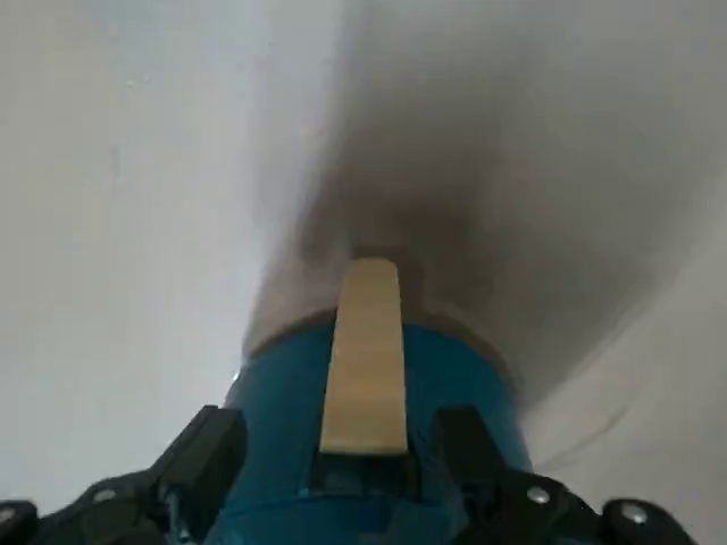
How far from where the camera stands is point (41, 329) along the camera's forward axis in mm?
326

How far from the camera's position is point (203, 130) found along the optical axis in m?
0.238

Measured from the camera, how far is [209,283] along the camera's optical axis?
296 mm

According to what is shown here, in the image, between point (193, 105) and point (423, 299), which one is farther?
point (423, 299)

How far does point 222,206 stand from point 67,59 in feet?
0.336

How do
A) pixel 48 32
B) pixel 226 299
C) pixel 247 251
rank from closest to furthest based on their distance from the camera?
1. pixel 48 32
2. pixel 247 251
3. pixel 226 299

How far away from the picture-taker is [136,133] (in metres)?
0.240

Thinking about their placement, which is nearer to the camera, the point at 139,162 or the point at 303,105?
the point at 303,105

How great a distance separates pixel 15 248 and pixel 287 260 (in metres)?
0.179

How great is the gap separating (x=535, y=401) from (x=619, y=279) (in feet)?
0.408

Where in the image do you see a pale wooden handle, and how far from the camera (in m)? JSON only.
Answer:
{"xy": [364, 358], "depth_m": 0.201}

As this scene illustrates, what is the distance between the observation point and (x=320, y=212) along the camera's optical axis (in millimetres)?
264

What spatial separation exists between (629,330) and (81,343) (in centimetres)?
40.6

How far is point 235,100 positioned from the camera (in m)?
0.229

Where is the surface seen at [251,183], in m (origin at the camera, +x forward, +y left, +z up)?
(0.255, 0.067, 0.055)

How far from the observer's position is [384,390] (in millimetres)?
190

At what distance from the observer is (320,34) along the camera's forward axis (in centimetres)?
21.0

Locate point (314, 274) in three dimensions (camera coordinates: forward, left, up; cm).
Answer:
(29.0, 3.5, 0.2)
